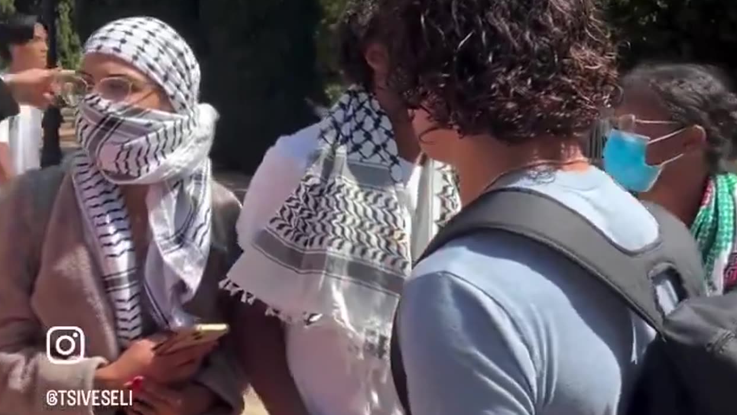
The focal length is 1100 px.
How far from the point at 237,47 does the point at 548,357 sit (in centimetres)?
1334

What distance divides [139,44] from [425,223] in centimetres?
78

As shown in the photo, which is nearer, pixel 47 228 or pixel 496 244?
pixel 496 244

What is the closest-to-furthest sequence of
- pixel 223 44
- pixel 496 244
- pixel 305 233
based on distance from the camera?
pixel 496 244 → pixel 305 233 → pixel 223 44

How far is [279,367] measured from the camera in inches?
100

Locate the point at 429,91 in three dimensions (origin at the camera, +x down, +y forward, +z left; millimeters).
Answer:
(-159, 1523, -85)

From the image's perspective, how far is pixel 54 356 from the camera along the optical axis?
2424 millimetres

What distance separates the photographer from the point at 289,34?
14394 mm

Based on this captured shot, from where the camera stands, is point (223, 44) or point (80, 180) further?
point (223, 44)

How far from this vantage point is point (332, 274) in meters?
2.39

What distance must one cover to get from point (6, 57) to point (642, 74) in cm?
443

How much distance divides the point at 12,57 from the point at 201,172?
11.3ft

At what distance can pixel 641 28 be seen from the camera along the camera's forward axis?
11.2 m

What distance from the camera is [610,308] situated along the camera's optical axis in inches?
57.7

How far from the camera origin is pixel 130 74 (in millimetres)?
2554

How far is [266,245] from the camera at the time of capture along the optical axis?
2418 mm

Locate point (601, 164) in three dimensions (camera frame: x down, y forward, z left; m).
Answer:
(-0.13, 3.27, -0.69)

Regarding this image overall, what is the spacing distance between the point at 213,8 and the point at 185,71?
1220cm

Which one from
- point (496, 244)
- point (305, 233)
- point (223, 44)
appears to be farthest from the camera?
point (223, 44)

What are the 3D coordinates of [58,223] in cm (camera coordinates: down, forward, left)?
(4, 246, 69)

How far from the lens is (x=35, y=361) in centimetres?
243

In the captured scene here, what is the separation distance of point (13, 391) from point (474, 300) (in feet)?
4.64

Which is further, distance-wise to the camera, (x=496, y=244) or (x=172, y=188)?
(x=172, y=188)
